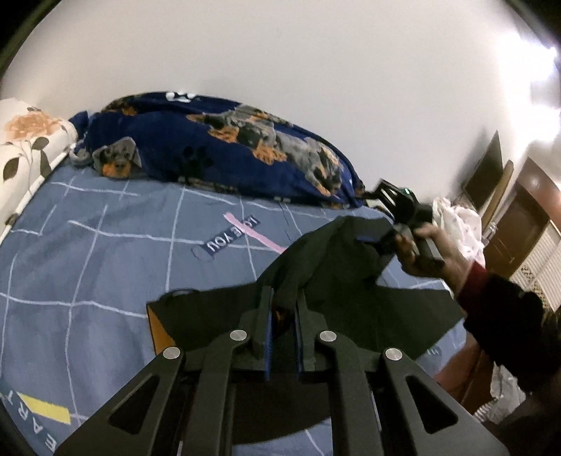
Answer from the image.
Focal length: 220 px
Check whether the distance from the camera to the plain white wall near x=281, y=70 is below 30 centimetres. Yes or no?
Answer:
No.
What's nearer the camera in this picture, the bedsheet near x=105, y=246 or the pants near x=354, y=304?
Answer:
The bedsheet.
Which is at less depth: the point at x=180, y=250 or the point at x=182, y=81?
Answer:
The point at x=180, y=250.
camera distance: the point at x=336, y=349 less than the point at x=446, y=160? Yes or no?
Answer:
Yes.
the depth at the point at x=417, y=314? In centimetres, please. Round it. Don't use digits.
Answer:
Forty-one centimetres.
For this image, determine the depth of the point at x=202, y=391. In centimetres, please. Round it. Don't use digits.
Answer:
Five centimetres.
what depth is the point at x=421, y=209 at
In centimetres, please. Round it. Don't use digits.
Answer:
Thirty-four centimetres.
